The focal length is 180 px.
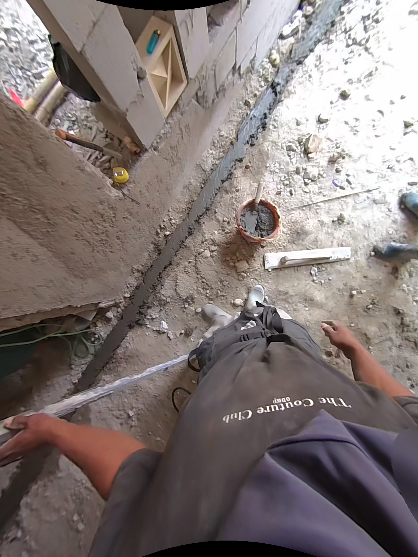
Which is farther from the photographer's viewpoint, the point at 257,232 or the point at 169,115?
the point at 257,232

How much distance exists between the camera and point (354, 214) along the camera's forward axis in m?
1.268

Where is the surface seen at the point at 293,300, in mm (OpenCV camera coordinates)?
(631, 162, 1311)

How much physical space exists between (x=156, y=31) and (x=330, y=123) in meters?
1.233

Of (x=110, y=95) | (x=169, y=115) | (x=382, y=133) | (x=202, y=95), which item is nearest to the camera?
(x=110, y=95)

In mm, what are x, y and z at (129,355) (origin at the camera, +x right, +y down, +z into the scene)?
(-684, 665, 1521)

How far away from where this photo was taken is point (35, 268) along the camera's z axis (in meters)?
0.745

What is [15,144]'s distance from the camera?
490mm

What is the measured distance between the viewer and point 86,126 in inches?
59.59

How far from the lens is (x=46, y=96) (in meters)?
1.495

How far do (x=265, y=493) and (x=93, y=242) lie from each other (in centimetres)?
109.2

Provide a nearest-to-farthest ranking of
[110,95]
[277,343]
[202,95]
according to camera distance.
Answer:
[277,343], [110,95], [202,95]

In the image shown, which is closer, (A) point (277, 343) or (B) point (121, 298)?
(A) point (277, 343)

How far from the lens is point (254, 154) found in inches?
52.55

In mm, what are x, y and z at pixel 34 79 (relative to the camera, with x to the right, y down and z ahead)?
(-1560, -1776, 1577)

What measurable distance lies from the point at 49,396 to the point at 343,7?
12.488 ft

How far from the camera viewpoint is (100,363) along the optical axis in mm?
1570

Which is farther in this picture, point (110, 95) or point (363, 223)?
point (363, 223)

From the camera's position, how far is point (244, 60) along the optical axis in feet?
3.709

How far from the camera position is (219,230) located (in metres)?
1.390

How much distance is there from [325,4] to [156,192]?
5.835ft

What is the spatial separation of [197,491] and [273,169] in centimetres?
162.4

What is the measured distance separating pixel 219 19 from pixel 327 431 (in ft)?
5.054
